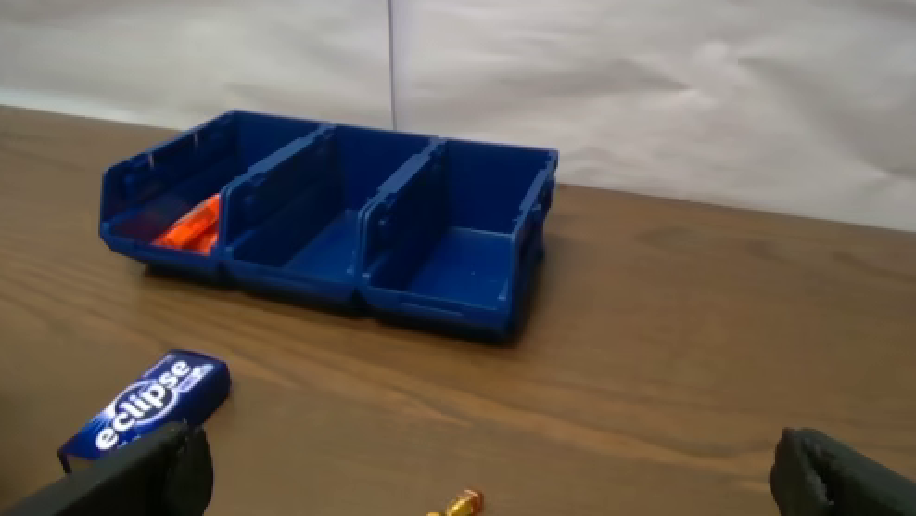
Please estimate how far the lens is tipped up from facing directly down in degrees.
approximately 59°
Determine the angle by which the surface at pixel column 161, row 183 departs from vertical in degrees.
approximately 6°
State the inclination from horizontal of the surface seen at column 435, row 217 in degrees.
approximately 89°
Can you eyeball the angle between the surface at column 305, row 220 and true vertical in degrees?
approximately 3°
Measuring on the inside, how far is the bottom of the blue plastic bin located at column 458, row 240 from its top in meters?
approximately 0.08 meters
